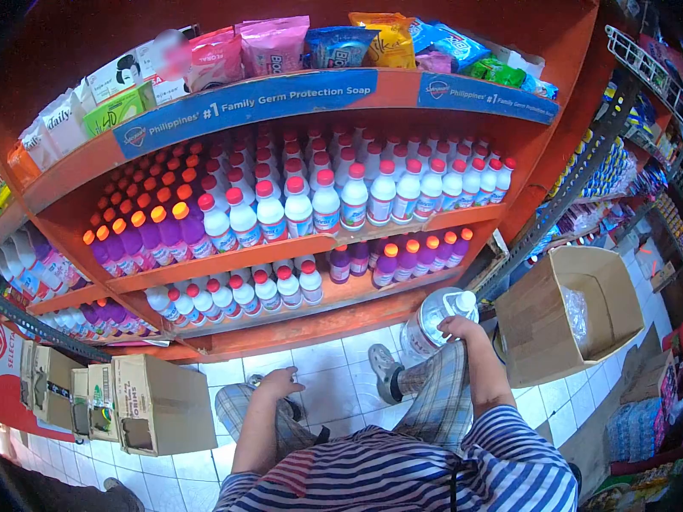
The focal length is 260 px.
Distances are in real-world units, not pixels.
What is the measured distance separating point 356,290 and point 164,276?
0.495 m

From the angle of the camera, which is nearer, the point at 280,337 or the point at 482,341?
the point at 482,341

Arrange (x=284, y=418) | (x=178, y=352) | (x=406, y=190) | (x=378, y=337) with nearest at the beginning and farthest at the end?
(x=406, y=190)
(x=284, y=418)
(x=178, y=352)
(x=378, y=337)

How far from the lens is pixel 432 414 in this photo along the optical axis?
45.0 cm

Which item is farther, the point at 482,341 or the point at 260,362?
the point at 260,362

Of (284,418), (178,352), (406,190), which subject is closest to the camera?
(406,190)

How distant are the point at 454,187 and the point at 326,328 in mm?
693

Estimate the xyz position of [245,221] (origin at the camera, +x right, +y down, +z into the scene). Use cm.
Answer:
(-15.1, -5.4, 38.8)

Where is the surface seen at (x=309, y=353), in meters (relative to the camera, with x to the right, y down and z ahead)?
(-0.123, 0.377, 0.959)

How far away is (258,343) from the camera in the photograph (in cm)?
91.2

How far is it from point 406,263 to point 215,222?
47.3cm

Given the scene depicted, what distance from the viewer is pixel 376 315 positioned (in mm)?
968

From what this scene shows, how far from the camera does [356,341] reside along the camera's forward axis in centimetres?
100.7

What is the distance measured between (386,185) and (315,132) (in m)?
0.186

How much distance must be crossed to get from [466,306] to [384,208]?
1.281 ft

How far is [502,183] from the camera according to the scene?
18.09 inches

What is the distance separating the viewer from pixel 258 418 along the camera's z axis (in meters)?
0.404

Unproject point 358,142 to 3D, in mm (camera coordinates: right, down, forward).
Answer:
(32, -210, 453)

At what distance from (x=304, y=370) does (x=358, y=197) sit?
744 mm

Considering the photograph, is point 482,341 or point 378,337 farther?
point 378,337

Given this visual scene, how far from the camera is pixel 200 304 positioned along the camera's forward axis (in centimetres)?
57.1

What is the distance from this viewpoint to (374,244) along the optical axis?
67.3 centimetres

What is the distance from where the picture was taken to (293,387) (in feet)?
1.786
